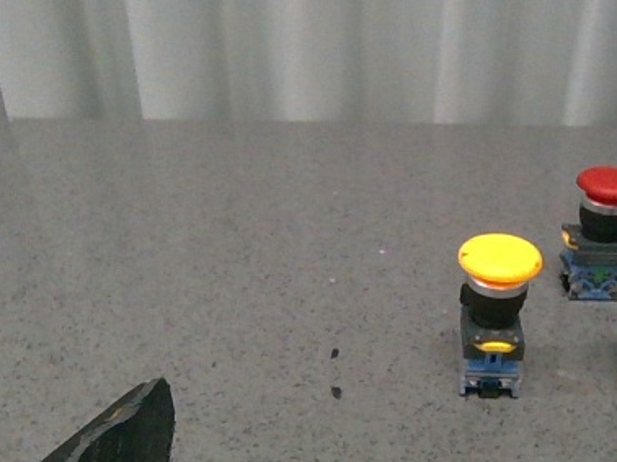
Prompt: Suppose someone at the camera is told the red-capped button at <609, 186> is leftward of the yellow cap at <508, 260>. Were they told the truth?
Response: No

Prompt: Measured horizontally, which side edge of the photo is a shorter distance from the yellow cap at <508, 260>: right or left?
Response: Right

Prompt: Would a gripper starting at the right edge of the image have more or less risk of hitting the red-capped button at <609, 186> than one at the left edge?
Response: More

